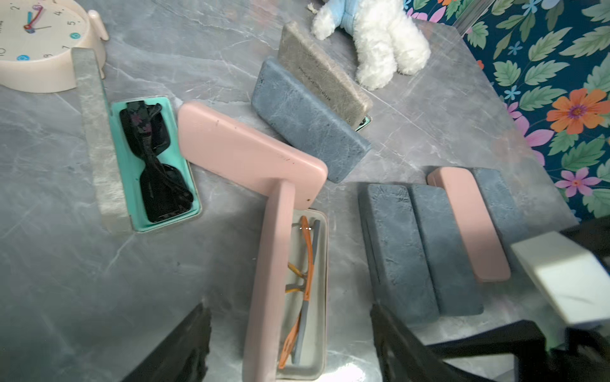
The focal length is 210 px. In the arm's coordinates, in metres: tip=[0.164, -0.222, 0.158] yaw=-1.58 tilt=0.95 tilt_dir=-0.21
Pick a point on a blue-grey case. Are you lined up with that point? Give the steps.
Blue-grey case: pixel (307, 122)
Where the gripper would land if lowered vertically: (269, 308)
Gap right in the image ≈ 0.039 m
Gap up in the image ≈ 0.189 m
Image right, in the arm's axes = (cos(yaw), sin(yaw)) = (cos(-1.58), sin(-1.58)) = (-0.009, -1.000)
Image up, in the arm's axes = (-sin(yaw), cos(yaw)) = (1.000, -0.009)
Move = gap right × image right + gap up × image up = 0.039 × (-0.009, -1.000) + 0.189 × (1.000, -0.009) = (0.189, -0.041) m
New position = tip + move = (0.164, -0.222) + (0.189, -0.041) = (0.353, -0.263) m
Length of the move = √(0.189² + (-0.041)²) = 0.193 m
Lined up (within 0.02 m)? 0.193 ≥ 0.02, so no
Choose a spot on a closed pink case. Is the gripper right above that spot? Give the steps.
Closed pink case: pixel (247, 148)
Where the gripper would land if lowered vertically: (269, 308)
Gap right in the image ≈ -0.028 m
Gap up in the image ≈ 0.138 m
Image right, in the arm's axes = (cos(yaw), sin(yaw)) = (cos(-1.58), sin(-1.58)) = (-0.009, -1.000)
Image up, in the arm's axes = (-sin(yaw), cos(yaw)) = (1.000, -0.009)
Move = gap right × image right + gap up × image up = -0.028 × (-0.009, -1.000) + 0.138 × (1.000, -0.009) = (0.138, 0.027) m
New position = tip + move = (0.164, -0.222) + (0.138, 0.027) = (0.302, -0.195) m
Length of the move = √(0.138² + 0.027²) = 0.141 m
Lined up (within 0.02 m)? 0.141 ≥ 0.02, so no
